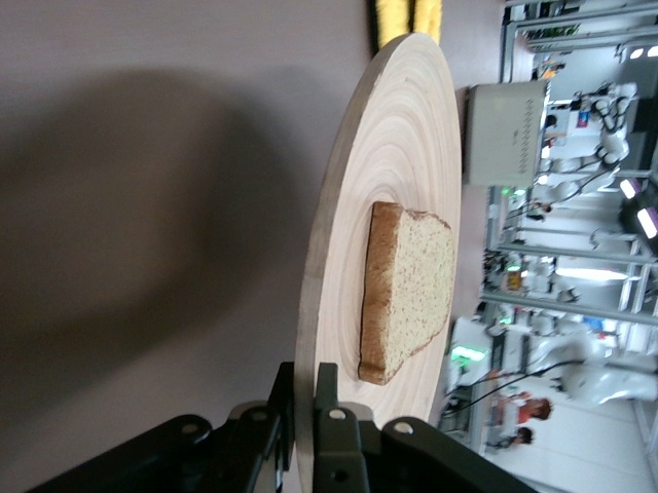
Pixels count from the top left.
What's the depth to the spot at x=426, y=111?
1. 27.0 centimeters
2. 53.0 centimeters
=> 1
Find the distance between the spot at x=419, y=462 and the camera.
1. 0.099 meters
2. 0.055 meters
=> 1
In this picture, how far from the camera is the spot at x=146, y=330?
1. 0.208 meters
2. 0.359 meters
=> 1
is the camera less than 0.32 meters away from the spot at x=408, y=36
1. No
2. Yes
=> 2
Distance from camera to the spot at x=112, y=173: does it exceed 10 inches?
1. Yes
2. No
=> 2
